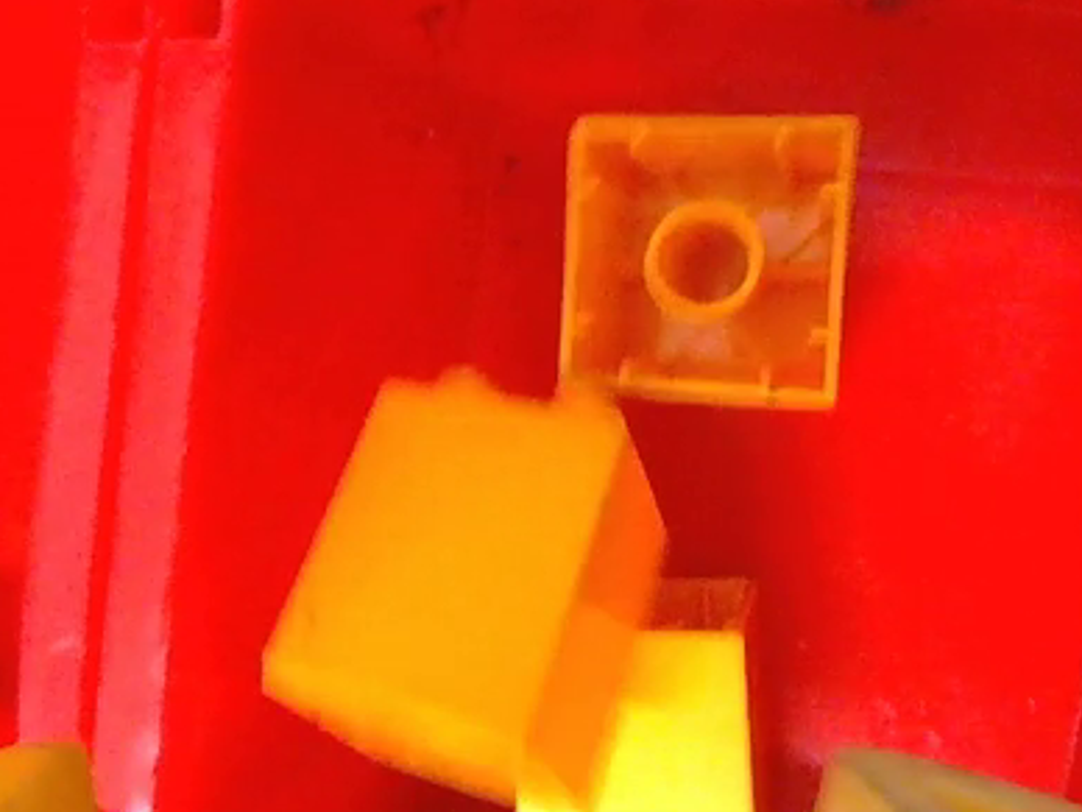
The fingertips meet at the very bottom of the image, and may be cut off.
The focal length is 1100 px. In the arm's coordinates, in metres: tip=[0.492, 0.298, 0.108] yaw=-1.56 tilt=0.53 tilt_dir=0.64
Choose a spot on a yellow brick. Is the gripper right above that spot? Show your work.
Yellow brick: at (489, 548)
Spot straight below the gripper: (536, 716)
Gap right in the picture ≈ -0.008 m
Gap up in the picture ≈ 0.016 m
Picture right, in the arm's axes = (cos(yaw), sin(yaw)) = (cos(-1.56), sin(-1.56)) = (0.011, -1.000)
Picture up, in the arm's axes = (-sin(yaw), cos(yaw)) = (1.000, 0.011)
Move = gap right × picture right + gap up × picture up = -0.008 × (0.011, -1.000) + 0.016 × (1.000, 0.011) = (0.016, 0.008) m
New position = tip + move = (0.492, 0.298) + (0.016, 0.008) = (0.508, 0.306) m
Length of the move = √(0.016² + 0.008²) = 0.018 m
Lined up (within 0.02 m)? 0.018 < 0.02, so yes
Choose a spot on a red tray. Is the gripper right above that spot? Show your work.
Red tray: at (54, 113)
Spot straight below the gripper: (536, 716)
Gap right in the picture ≈ -0.108 m
Gap up in the picture ≈ 0.082 m
Picture right, in the arm's axes = (cos(yaw), sin(yaw)) = (cos(-1.56), sin(-1.56)) = (0.011, -1.000)
Picture up, in the arm's axes = (-sin(yaw), cos(yaw)) = (1.000, 0.011)
Move = gap right × picture right + gap up × picture up = -0.108 × (0.011, -1.000) + 0.082 × (1.000, 0.011) = (0.081, 0.109) m
New position = tip + move = (0.492, 0.298) + (0.081, 0.109) = (0.573, 0.407) m
Length of the move = √(0.081² + 0.109²) = 0.136 m
Lined up (within 0.02 m)? 0.136 ≥ 0.02, so no
